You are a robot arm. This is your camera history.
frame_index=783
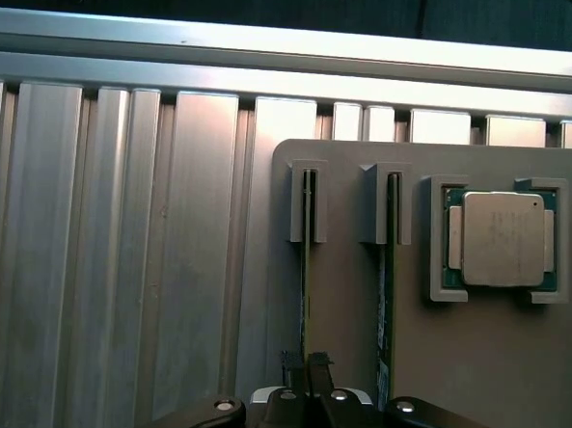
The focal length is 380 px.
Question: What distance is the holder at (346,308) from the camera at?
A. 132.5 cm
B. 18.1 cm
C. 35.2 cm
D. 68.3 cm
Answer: B

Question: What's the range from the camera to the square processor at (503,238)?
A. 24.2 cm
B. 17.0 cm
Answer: B

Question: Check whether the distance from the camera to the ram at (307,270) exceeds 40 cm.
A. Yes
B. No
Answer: B

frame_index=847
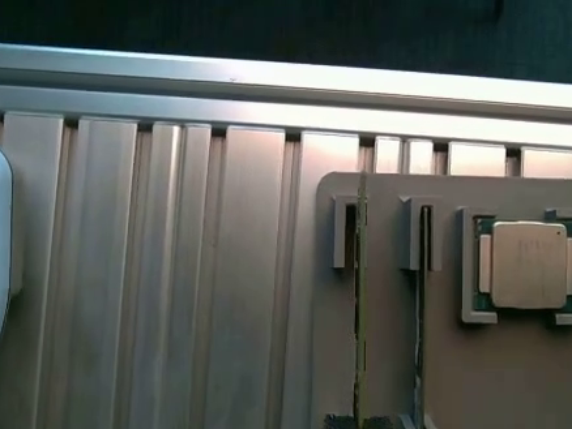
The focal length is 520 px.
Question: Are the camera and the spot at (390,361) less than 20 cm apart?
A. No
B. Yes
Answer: A

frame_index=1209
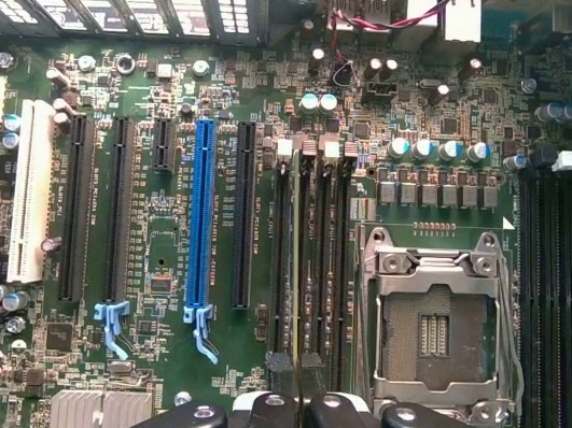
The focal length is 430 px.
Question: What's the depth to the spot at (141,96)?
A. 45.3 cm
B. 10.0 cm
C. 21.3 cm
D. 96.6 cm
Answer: C

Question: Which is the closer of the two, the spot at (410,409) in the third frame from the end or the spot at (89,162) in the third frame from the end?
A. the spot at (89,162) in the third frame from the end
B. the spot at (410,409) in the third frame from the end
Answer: B

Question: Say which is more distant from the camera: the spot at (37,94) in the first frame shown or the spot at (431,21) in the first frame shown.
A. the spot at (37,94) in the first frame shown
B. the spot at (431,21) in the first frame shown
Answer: B

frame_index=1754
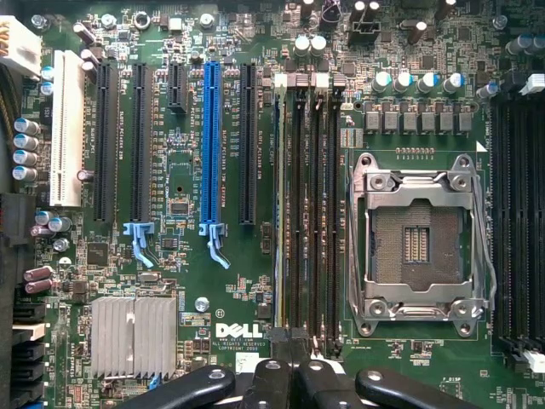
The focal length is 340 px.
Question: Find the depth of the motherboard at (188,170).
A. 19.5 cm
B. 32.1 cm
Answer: A

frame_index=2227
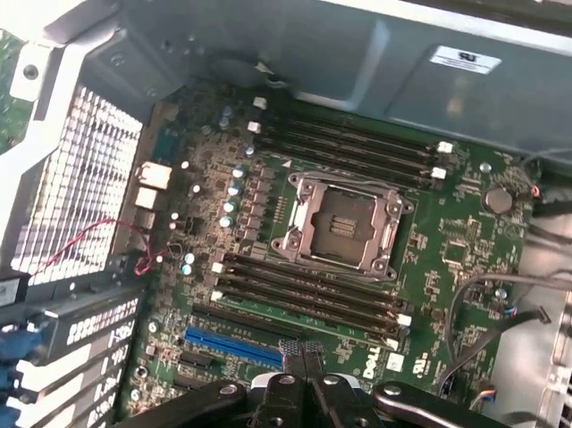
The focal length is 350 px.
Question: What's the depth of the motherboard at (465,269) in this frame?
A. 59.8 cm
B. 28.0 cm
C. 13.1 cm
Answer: B

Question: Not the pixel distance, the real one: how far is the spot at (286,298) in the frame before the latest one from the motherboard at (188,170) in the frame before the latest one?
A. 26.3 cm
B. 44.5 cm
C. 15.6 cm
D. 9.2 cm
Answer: D

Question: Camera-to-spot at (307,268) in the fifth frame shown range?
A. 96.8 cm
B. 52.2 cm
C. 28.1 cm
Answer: C

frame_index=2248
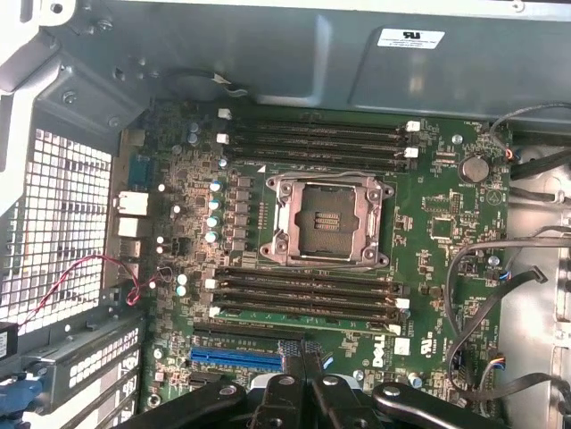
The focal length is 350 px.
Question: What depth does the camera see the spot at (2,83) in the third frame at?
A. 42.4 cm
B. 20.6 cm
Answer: B

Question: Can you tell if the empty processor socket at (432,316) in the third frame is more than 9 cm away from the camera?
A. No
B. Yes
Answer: B

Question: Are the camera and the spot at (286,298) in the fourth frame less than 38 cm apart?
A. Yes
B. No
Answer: A

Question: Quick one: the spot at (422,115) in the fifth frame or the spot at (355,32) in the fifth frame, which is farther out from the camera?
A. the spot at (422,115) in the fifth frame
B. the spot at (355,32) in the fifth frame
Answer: A

